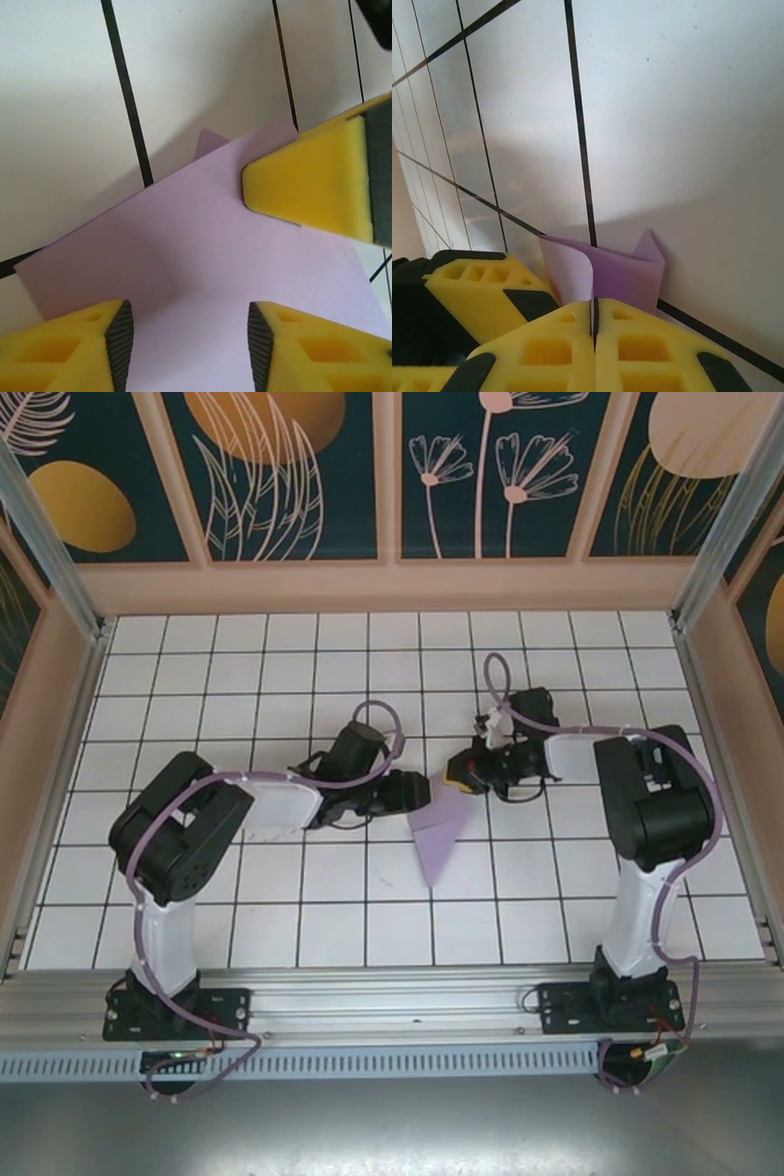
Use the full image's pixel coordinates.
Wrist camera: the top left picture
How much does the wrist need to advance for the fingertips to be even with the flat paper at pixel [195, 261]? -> 1.2 inches
